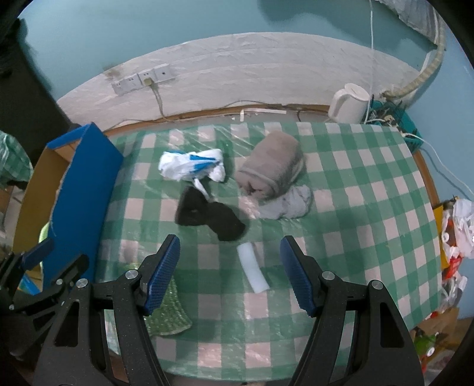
If the centre marker had to be moved to sit on the white kettle, should the marker go left or right?
A) right
B) left
A
Rotating the image by a half turn, which half holds the white kettle, right or left?
A) right
B) left
B
